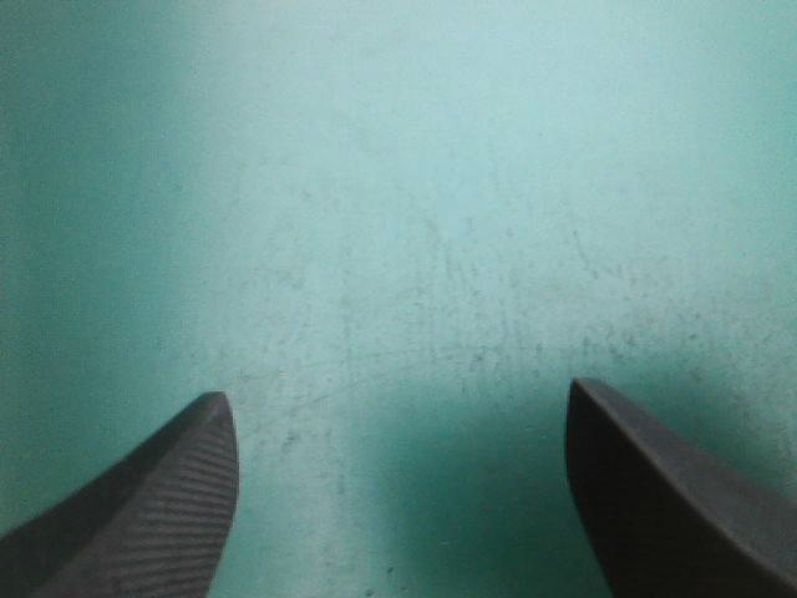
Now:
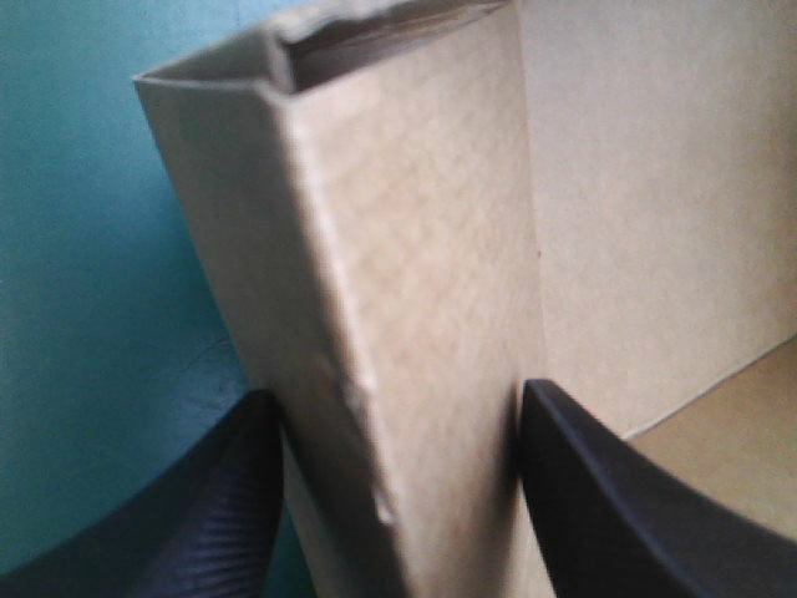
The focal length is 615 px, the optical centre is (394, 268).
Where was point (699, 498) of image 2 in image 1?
on the gripper
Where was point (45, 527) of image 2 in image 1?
out of view
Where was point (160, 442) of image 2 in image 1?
out of view
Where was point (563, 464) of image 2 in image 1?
on the gripper
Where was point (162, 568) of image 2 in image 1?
on the gripper
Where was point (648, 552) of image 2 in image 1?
on the gripper
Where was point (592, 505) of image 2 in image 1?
on the gripper
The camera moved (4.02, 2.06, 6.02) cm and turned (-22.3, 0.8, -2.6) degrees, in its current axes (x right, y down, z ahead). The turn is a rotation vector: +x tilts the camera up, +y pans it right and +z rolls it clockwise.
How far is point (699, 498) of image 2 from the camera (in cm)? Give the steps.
Match in image 1: it moves with the camera, so can't triangulate
Depth by eye ≈ 7.7 cm
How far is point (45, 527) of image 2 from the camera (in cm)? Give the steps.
Match in image 1: out of view, so can't triangulate
Depth by eye ≈ 21.8 cm
